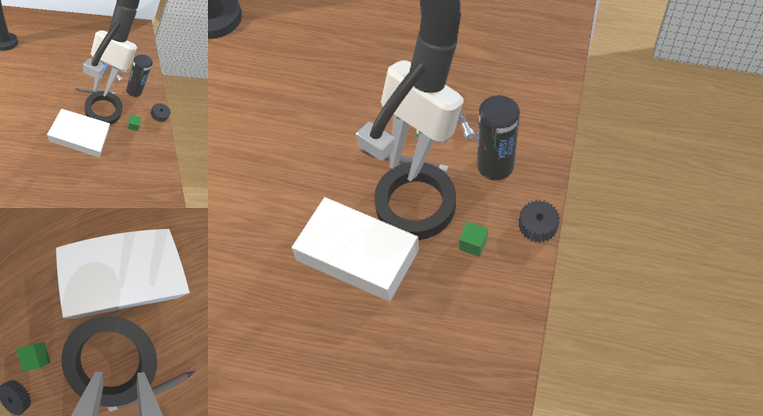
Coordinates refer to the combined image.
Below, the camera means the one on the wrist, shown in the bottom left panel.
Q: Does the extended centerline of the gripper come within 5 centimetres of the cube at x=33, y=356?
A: No.
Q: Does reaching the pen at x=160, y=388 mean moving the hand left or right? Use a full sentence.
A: With respect to the fingers, the pen at x=160, y=388 is located on the right.
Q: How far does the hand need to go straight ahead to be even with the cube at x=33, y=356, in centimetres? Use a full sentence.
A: The axial distance from the jaws to the cube at x=33, y=356 is 4.2 centimetres.
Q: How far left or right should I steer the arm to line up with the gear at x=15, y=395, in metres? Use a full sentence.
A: Relative to the jaws, the side-to-side position of the gear at x=15, y=395 is 0.152 metres to the left.
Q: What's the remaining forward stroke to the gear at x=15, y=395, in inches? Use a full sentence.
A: In the gripper's forward direction, the gap from the tips to the gear at x=15, y=395 measures 1.0 inches.
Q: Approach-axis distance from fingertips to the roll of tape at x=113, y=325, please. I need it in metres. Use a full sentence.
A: Looking down the gripper's axis, the fingertips are behind the roll of tape at x=113, y=325 by 0.065 metres.
